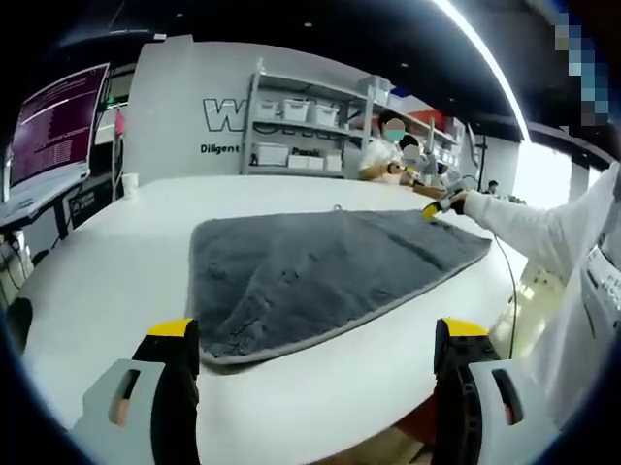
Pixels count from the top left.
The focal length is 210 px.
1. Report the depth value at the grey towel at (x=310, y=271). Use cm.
24.9 centimetres
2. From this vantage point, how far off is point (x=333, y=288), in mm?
224 millimetres
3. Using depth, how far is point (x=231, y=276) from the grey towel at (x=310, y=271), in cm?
9.6 centimetres
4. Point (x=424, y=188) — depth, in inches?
50.7 inches
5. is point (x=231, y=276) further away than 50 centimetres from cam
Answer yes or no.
no
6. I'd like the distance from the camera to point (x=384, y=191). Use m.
1.111 metres
